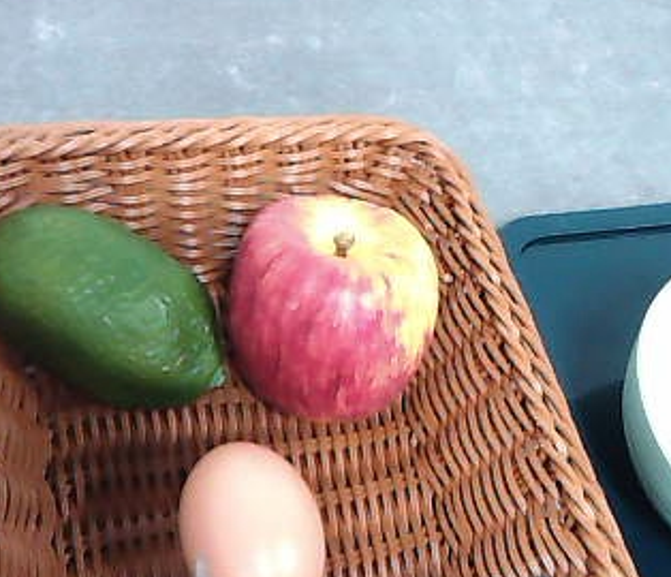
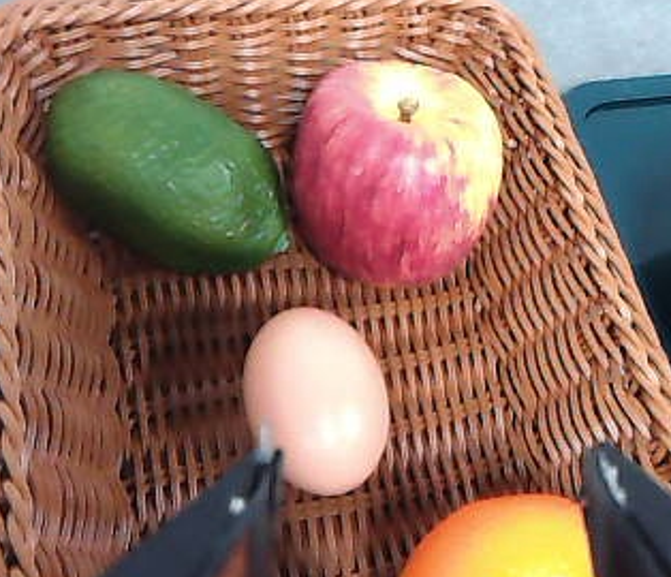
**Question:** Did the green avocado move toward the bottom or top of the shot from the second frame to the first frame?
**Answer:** bottom

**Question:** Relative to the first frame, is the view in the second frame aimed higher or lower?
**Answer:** lower

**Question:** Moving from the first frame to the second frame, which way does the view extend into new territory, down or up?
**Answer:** down

